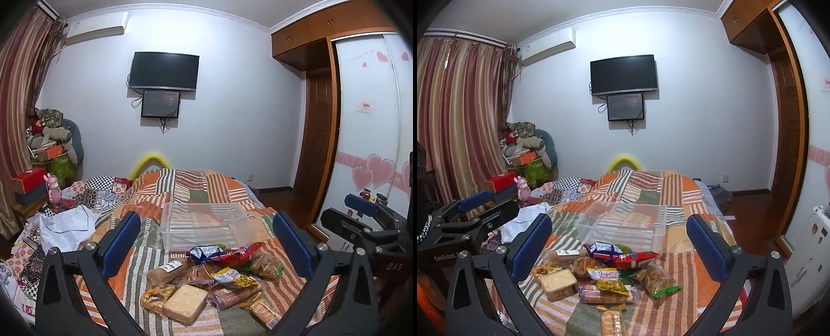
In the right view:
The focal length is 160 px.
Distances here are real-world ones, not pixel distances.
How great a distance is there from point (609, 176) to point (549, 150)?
3.780 ft

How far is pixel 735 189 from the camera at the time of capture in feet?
5.590

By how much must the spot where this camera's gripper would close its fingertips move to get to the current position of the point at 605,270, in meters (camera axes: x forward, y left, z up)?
(0.162, 0.030, -0.172)

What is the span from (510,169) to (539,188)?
24.91 inches

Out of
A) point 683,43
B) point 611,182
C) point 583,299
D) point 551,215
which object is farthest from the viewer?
point 683,43

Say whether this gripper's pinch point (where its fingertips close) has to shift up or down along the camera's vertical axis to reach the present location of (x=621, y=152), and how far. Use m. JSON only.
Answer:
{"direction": "up", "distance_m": 0.250}

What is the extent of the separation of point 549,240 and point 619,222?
0.254 metres

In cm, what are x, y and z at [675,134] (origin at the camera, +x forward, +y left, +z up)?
(165.8, -62.5, 41.1)

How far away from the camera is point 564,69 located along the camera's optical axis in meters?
1.638

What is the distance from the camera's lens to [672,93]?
1529mm

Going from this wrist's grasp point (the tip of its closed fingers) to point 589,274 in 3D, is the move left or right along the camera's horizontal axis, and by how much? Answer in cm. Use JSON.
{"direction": "left", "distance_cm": 6.0}

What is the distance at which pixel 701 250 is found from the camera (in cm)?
8.7

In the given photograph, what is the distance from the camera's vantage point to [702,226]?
9.3cm

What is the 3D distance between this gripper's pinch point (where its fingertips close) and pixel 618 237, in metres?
0.295

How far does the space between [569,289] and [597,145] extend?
5.594 ft

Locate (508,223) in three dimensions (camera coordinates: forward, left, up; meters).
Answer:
(0.717, 0.633, -0.298)

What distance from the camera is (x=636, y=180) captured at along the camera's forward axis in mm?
928

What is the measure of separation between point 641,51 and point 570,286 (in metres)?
2.018

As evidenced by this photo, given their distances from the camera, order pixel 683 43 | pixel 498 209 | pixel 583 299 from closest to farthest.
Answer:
pixel 498 209, pixel 583 299, pixel 683 43

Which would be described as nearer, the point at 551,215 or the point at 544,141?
the point at 551,215

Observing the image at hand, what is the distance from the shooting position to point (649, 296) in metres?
0.247

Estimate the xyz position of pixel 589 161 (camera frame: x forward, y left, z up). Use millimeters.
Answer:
(1924, 351, 126)

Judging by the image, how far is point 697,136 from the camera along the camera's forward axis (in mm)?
1617

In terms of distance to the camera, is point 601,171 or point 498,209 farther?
point 601,171

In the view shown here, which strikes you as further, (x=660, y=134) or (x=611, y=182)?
(x=660, y=134)

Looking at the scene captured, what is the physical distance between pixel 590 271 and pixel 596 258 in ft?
0.156

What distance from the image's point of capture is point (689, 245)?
0.383 meters
